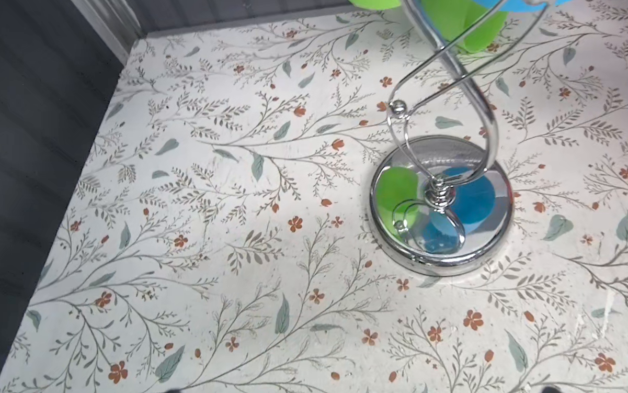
Measured point to point, the surface at (34,133) and the surface at (600,330) are 650 mm apart.
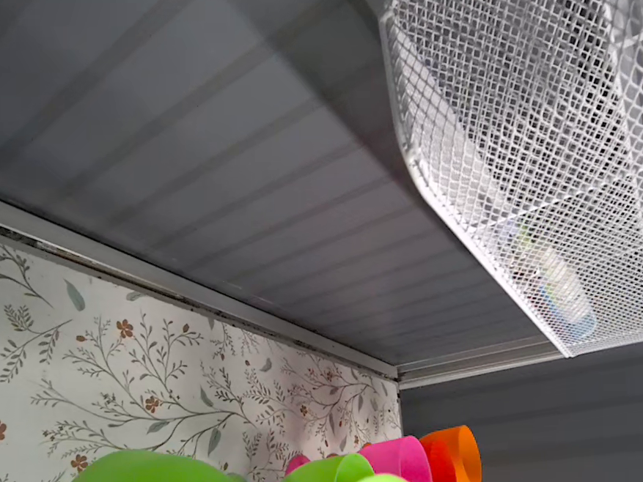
Measured point to point, the surface at (187,132) and the surface at (366,435) are 592 mm apart.
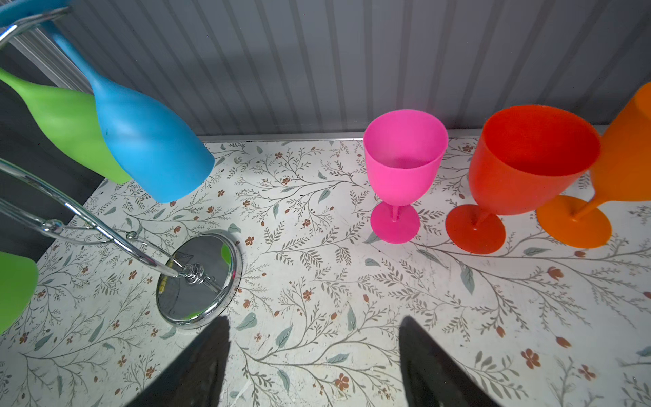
Measured point to point, the surface at (290,191) and the surface at (317,47) are 247 mm apart.
